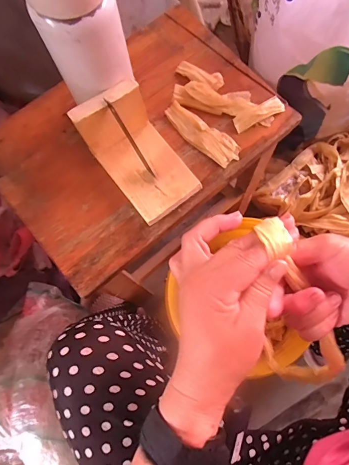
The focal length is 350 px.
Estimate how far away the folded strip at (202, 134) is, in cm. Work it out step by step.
Edges: (167, 108), (238, 160)
Real size ≈ 10.8 cm
Apparent size = sqrt((238 - 167)^2 + (160 - 108)^2) = 88 px
Depth = focal length * real size / apparent size = 350 * 10.8 / 88 = 43.0 cm
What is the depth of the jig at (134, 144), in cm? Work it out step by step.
Edges: (100, 93), (173, 210)
Real size ≈ 14.8 cm
Apparent size = sqrt((173 - 100)^2 + (210 - 93)^2) = 138 px
Depth = focal length * real size / apparent size = 350 * 14.8 / 138 = 37.5 cm
